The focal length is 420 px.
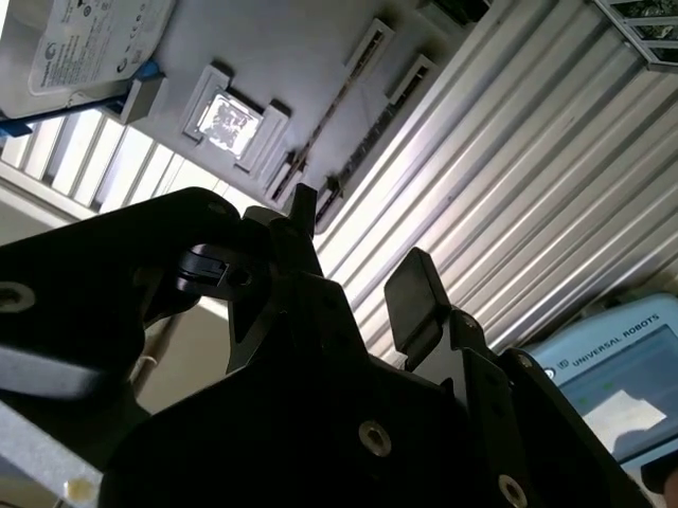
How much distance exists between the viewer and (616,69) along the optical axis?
29.3 centimetres

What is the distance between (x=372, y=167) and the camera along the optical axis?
12.96 inches

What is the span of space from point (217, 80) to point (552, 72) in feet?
0.77

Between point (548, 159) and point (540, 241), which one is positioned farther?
point (540, 241)

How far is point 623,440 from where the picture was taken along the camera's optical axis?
0.44 meters

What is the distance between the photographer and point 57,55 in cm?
18.9

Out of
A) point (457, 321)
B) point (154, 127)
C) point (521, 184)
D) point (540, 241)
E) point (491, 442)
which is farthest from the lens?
point (540, 241)

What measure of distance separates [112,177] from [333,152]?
0.589ft

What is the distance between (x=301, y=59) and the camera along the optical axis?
288 mm

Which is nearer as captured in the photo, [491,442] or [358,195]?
[491,442]

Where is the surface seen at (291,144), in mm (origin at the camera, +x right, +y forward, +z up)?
(-35, 315, 82)

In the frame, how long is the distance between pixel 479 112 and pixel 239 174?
0.19 metres

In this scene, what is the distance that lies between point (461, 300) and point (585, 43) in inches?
8.76

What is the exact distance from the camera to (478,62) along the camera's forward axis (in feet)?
0.96

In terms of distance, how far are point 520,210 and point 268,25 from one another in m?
0.24

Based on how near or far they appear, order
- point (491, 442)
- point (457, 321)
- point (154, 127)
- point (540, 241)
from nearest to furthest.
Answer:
point (491, 442)
point (457, 321)
point (154, 127)
point (540, 241)

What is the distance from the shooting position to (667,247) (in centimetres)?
36.0

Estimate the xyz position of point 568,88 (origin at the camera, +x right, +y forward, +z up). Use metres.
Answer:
(0.166, 0.300, 0.119)

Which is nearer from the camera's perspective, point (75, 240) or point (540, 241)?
point (75, 240)

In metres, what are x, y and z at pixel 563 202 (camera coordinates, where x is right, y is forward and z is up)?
(0.185, 0.342, 0.042)

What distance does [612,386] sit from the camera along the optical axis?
0.39 meters

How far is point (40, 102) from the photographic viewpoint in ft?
0.65

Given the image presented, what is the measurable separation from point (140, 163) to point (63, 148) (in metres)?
0.06
